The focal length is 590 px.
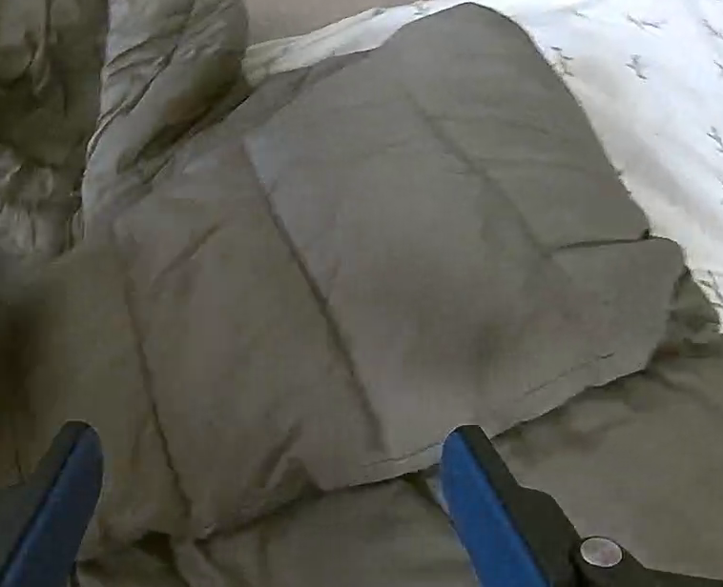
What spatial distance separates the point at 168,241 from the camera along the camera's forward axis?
230 millimetres

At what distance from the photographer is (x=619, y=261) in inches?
7.09

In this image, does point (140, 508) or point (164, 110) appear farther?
point (164, 110)

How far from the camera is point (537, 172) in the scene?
0.200m

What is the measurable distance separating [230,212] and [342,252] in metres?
0.059

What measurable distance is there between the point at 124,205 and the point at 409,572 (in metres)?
0.242

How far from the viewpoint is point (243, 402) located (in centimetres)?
18.4

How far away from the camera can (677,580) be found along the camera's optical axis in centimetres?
7.5

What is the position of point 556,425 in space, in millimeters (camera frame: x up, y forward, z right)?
(-39, 166, 59)

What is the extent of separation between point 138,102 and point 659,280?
0.961 ft

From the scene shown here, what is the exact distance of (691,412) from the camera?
161 millimetres

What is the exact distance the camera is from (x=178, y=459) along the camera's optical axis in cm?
18.2

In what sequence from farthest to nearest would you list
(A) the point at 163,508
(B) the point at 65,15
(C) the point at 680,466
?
1. (B) the point at 65,15
2. (A) the point at 163,508
3. (C) the point at 680,466

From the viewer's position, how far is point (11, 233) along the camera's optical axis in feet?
1.016

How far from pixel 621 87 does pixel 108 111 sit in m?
0.305

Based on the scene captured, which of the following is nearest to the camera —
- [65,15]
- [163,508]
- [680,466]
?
[680,466]

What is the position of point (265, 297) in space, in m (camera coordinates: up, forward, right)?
(-0.002, 0.203, -0.033)

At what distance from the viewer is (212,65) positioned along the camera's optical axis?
323 mm

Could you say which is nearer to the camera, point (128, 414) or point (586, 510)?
point (586, 510)

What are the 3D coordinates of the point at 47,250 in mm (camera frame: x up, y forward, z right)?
(24, 301, -179)

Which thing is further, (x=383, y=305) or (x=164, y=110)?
(x=164, y=110)

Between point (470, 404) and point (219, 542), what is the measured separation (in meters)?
0.092

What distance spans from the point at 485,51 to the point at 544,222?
91 mm
